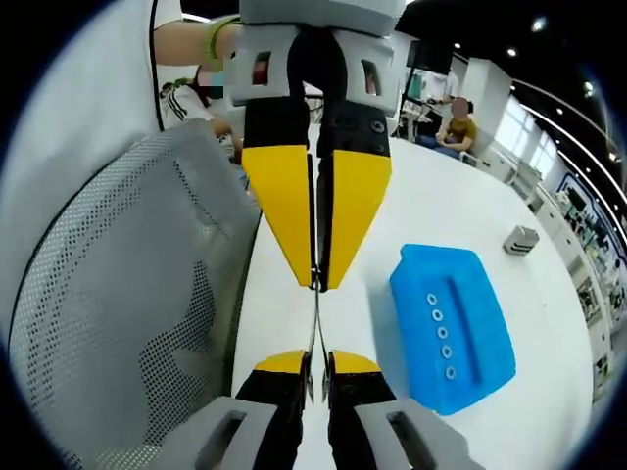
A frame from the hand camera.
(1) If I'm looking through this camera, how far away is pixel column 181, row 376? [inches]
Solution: That's 5.3 inches.
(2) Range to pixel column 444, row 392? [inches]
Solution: The depth is 5.6 inches.
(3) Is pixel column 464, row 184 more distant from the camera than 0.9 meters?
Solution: Nope
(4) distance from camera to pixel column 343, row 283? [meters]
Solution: That's 0.221 meters.
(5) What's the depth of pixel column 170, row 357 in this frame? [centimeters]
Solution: 13.6 centimeters or so.
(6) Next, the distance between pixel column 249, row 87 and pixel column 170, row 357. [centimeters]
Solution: 20.8 centimeters
